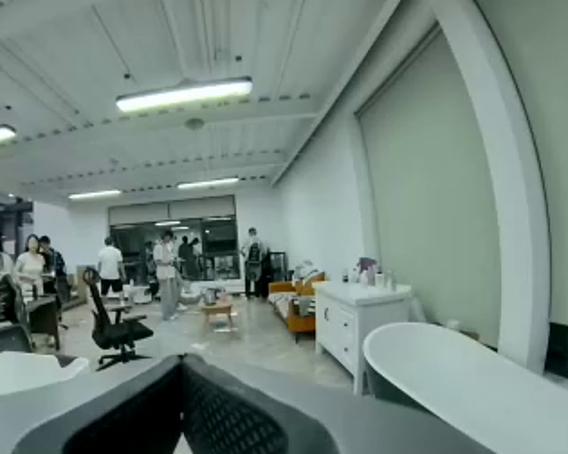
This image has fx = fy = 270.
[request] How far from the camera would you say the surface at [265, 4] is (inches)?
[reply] Looks like 65.4 in.
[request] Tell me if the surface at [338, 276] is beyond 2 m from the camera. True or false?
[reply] true
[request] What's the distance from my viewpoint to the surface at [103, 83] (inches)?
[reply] 77.7 in, roughly.
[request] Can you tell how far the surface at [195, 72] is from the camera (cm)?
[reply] Close to 225.7 cm.
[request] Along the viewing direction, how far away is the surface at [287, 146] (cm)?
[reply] 478.4 cm or so.
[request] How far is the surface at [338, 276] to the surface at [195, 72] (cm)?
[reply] Roughly 287.9 cm.
